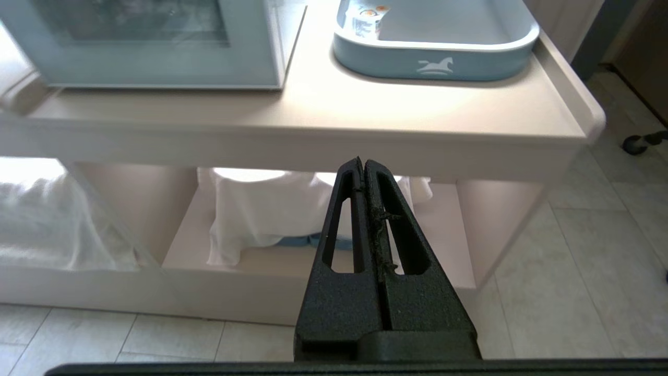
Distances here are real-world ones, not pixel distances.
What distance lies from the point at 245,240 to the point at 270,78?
1.674 ft

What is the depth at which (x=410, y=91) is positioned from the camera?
535 millimetres

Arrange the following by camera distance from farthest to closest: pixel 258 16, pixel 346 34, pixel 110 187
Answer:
pixel 110 187, pixel 346 34, pixel 258 16

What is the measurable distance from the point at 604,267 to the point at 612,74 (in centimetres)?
136.0

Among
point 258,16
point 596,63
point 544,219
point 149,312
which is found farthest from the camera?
point 596,63

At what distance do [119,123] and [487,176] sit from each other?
1.862ft

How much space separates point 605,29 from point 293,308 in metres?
2.272

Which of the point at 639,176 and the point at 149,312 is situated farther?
the point at 639,176

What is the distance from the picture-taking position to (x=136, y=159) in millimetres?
571

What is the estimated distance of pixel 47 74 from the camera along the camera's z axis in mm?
526

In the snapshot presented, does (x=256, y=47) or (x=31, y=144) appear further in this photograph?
(x=31, y=144)

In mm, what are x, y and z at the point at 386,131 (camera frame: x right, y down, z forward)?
(74, -81, 477)

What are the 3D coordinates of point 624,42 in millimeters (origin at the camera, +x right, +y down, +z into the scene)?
(1841, -932, 2130)

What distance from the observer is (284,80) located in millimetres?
559

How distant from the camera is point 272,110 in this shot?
1.661ft

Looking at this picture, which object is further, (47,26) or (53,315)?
(53,315)

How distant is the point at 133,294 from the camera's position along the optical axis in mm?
1068

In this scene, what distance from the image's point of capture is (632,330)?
3.905ft

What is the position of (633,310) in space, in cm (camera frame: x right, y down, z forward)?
(109.5, 44.2, 122.9)

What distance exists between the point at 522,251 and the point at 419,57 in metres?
1.117

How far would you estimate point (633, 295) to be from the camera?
4.131ft

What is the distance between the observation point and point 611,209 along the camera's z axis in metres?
1.459

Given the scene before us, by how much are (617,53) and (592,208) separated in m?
1.403
